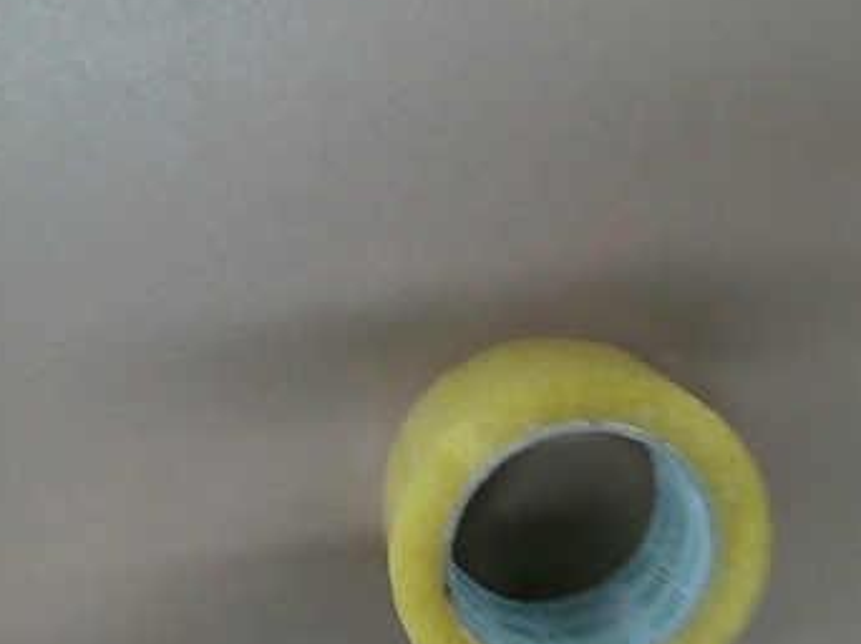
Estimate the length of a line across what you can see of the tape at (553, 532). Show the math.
Actual size ≈ 10.4 cm
Opposite edges: (389, 548), (765, 512)
Apparent size = √((765 - 389)² + (548 - 512)²) = 378 px
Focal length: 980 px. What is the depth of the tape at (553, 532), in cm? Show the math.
Distance from the camera = focal length × actual size / apparent size = 980 × 10.4 / 378 = 27.0 cm
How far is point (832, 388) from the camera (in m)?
0.314
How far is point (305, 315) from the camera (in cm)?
30.3
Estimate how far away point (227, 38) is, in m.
0.281
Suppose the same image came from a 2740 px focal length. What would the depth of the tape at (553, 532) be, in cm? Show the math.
Distance from the camera = focal length × actual size / apparent size = 2740 × 10.4 / 378 = 75.4 cm
